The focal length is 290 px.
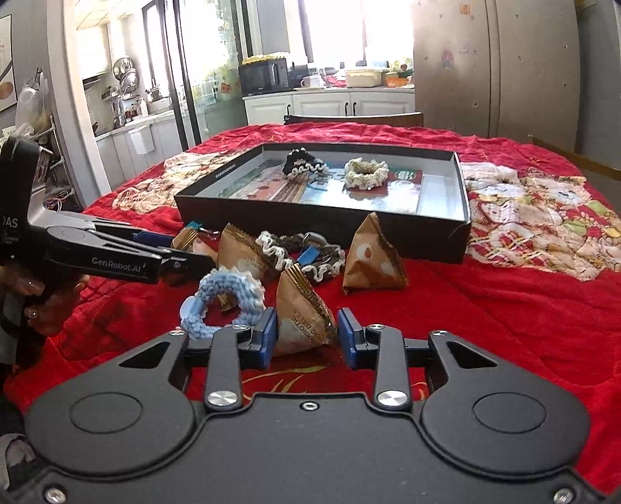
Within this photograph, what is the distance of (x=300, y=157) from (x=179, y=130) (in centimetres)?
177.9

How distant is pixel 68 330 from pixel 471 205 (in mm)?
455

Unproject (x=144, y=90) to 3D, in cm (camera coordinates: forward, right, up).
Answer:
(304.7, -221.4, 206.7)

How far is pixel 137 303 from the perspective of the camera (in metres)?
0.217

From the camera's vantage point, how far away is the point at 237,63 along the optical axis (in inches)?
81.89

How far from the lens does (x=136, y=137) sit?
2.510 metres

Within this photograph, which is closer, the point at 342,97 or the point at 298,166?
the point at 298,166

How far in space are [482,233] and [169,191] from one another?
0.471 meters

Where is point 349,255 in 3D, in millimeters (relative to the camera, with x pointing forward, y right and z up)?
(215, 30, -9)

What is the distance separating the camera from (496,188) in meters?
0.337

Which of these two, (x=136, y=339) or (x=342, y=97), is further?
(x=342, y=97)

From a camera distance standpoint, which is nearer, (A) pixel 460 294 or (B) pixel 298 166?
(A) pixel 460 294

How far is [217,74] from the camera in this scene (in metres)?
1.957

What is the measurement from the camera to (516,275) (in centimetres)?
19.8

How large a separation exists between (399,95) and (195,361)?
1.898 meters

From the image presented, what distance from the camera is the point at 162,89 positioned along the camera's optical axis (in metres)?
2.929

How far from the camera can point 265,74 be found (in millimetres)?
1922
